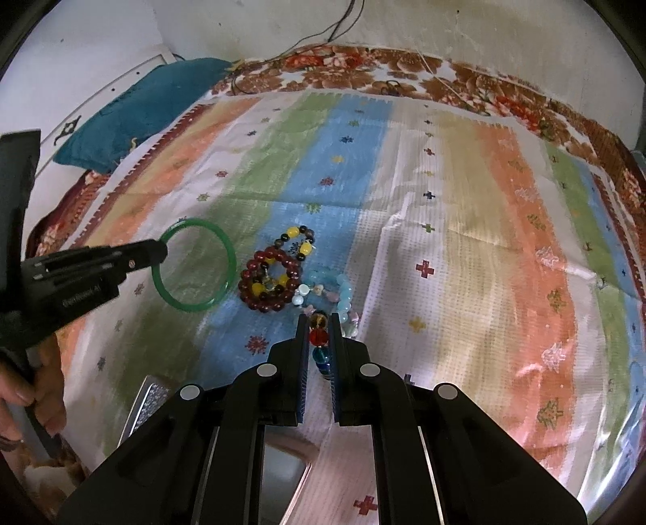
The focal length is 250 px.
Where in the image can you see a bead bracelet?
(318,335)

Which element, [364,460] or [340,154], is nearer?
[364,460]

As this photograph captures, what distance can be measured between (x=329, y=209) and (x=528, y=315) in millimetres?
270

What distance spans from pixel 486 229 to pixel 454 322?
134mm

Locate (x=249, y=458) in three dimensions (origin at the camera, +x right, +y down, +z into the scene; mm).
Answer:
(-16, 43, 41)

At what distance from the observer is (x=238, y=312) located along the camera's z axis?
0.243m

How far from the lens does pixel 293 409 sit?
6.2 cm

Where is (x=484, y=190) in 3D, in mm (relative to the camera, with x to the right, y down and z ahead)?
(238, -107, 297)

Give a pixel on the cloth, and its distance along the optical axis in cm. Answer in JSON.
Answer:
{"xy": [464, 242], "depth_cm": 25.2}

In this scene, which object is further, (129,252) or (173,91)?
(173,91)

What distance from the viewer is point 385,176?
0.324 m

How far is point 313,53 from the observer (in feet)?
2.058

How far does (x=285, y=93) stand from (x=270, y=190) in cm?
41.0

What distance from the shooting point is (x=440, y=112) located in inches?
17.11

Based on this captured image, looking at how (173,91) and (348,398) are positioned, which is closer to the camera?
(348,398)

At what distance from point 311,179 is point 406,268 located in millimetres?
187

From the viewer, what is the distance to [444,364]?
0.191 metres

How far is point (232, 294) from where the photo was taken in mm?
255

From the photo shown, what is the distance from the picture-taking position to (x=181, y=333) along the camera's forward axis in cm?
22.8
